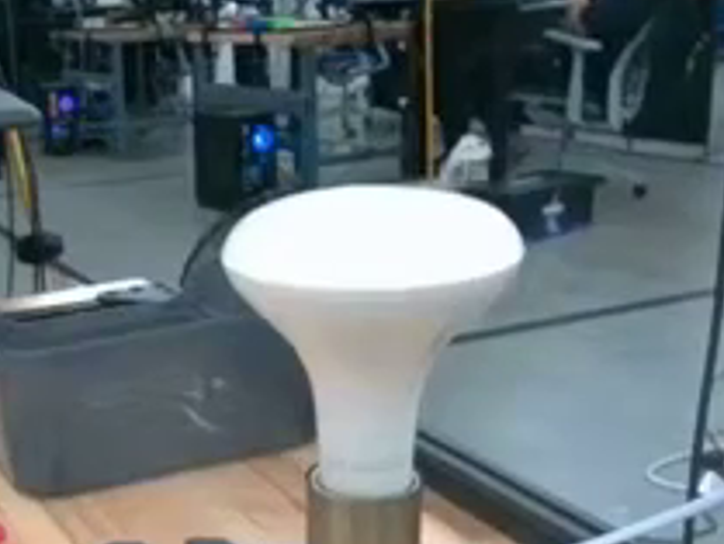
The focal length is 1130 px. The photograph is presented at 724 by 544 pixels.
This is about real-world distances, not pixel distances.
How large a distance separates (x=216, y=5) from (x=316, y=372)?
5.12 m

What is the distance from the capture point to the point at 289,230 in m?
0.38

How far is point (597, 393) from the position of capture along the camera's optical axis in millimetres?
3214

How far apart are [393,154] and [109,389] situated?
5.00 m

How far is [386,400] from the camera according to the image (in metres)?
0.38

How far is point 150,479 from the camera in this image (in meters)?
0.58

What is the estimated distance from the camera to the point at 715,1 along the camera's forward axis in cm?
523.7

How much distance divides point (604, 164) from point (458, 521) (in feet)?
17.98

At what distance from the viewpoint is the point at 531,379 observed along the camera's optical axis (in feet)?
10.83

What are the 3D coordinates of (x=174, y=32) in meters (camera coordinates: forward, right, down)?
(5.251, -0.867, -1.101)

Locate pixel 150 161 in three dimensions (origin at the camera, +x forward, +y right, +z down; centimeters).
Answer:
(572.1, -107.3, -57.0)

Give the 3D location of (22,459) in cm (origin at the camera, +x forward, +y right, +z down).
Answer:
(54.7, -17.1, 9.4)

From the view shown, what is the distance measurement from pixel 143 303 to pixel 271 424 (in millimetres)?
233

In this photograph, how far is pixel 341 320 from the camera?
34.9cm

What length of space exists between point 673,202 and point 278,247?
5335mm

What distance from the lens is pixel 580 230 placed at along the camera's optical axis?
16.586 feet

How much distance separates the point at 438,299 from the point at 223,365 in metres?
0.26

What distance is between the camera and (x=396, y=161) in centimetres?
538.4
